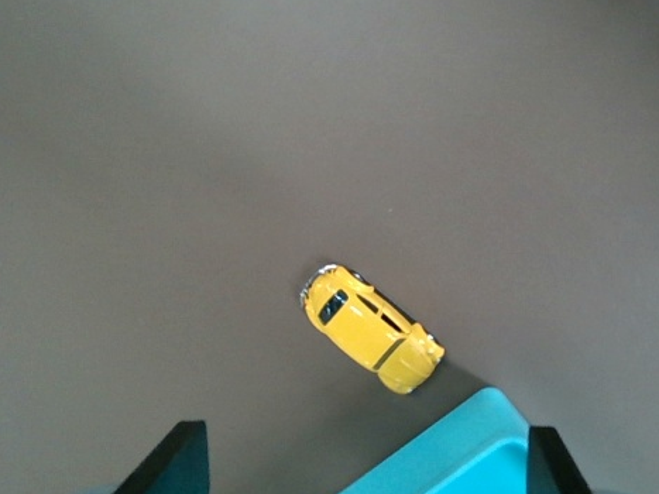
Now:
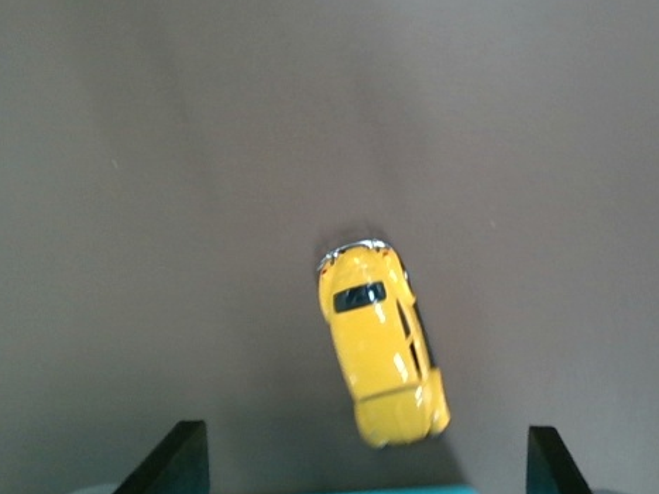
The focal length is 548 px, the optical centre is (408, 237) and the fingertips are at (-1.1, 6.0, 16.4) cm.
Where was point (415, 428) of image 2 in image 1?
[422, 365]
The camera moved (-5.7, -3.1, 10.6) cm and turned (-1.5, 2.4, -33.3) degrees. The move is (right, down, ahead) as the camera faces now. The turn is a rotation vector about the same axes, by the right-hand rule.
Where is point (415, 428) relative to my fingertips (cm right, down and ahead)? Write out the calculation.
Same point in image 1: (422, 365)
Lens distortion: small
With the camera's turn undone = (422, 365) rotated by (1.5, -2.4, 33.3) degrees = (332, 331)
Disparity in y = 331 − 428 = -97 px
Pixels from centre = 331 − 237 = 94 px
Depth = (focal length × move down − pixels from centre × move ahead) ÷ disparity = (548 × (-3.1) − 94 × 10.6) ÷ (-97) = (-1698.8 − 996.4) ÷ (-97) = -2695.2 ÷ (-97) = 27.8 cm
Right of the camera = (x − centre x) × depth ÷ focal length = (415 − 408) × 27.8 ÷ 548 = 0.4 cm
Down from the camera = (y − centre y) × depth ÷ focal length = (428 − 237) × 27.8 ÷ 548 = 9.7 cm
Offset = (right, down, depth) − fingertips = (0.4, 9.7, 27.8) − (-1.1, 6.0, 16.4) = (1.5, 3.7, 11.4) cm
Between the fingers? no
